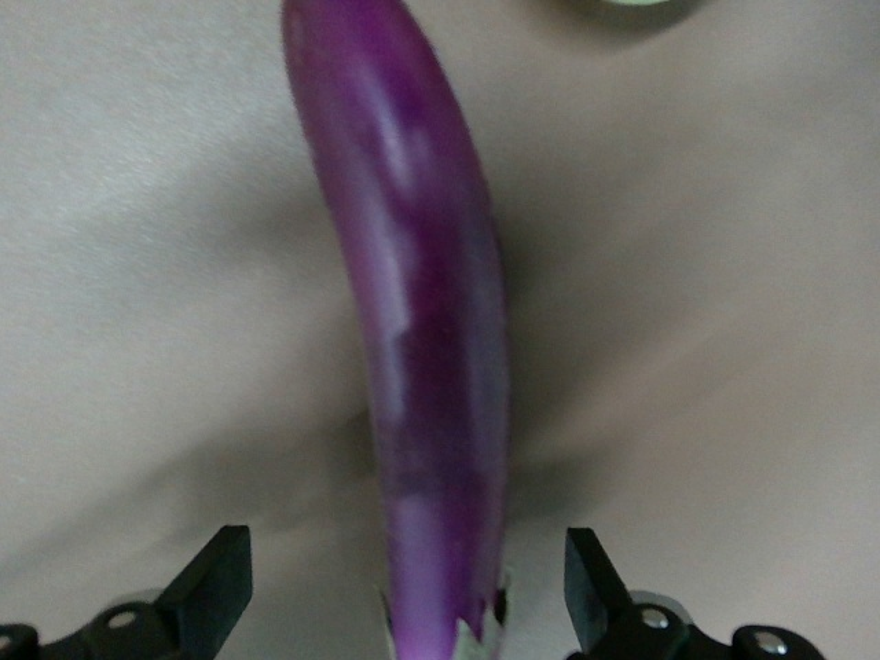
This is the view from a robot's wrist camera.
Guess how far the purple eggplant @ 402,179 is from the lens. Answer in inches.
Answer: about 4.8 in
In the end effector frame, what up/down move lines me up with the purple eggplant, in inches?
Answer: up 4.0 in
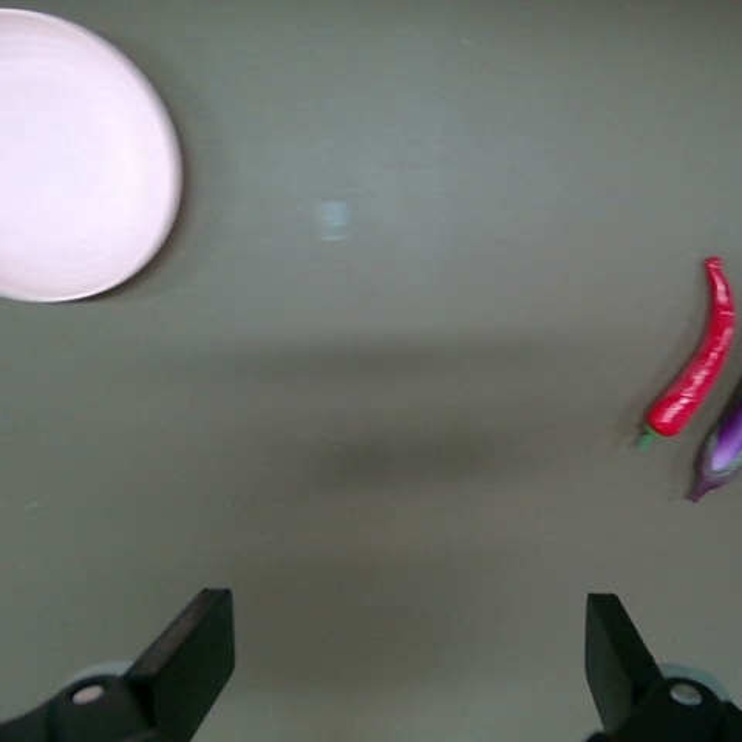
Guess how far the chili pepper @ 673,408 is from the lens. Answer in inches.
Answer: about 20.5 in
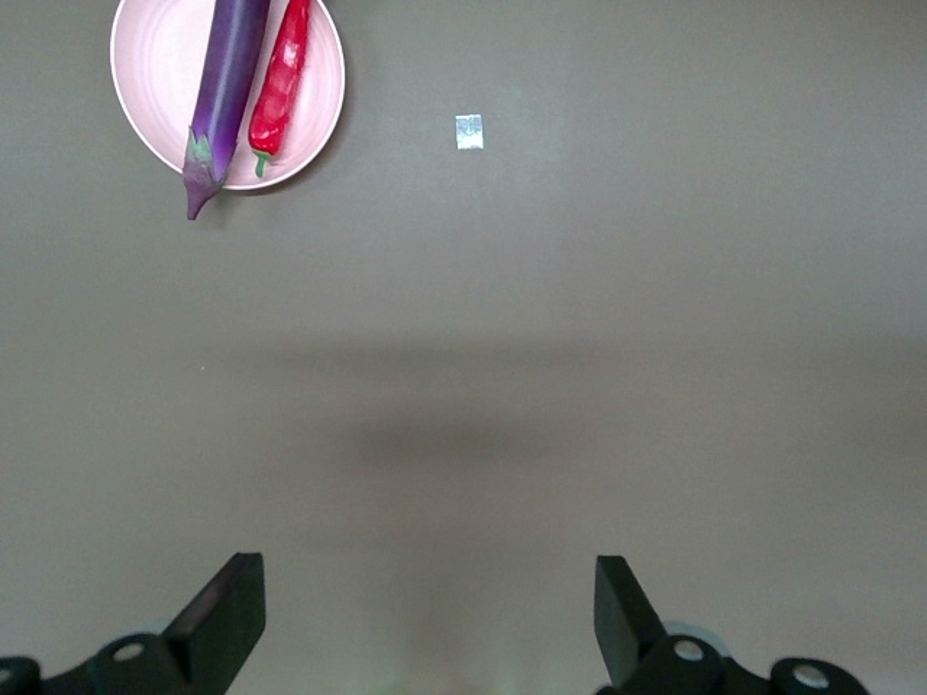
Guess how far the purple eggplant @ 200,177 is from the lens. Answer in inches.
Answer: about 18.6 in
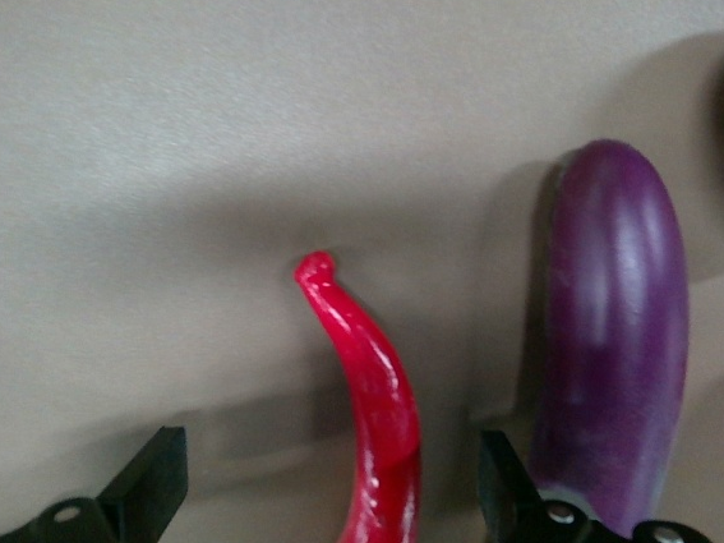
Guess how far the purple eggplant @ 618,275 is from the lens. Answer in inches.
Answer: about 5.3 in
